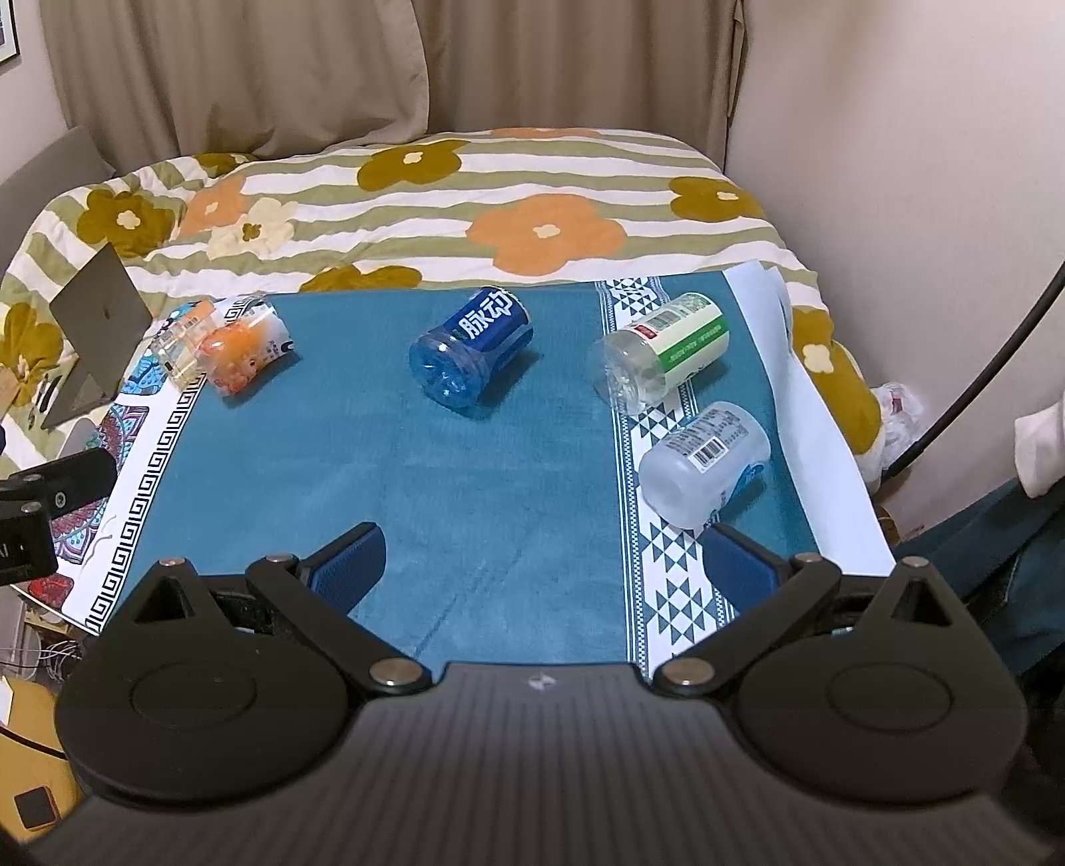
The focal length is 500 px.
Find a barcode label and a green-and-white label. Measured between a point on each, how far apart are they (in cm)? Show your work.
Barcode label: at (715, 449), depth: about 29.5 cm
Green-and-white label: at (685, 332), depth: about 36.2 cm
Gap in the image plane: about 8.4 cm
Depth gap = 36.2 - 29.5 = 6.7 cm
Distance = sqrt(gap in the image plane^2 + depth gap^2) = sqrt(8.4^2 + 6.7^2) = 10.7 cm
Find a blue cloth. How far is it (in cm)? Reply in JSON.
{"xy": [497, 509], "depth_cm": 33.7}
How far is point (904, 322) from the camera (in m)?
0.70
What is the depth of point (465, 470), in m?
0.36
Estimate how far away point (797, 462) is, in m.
0.31
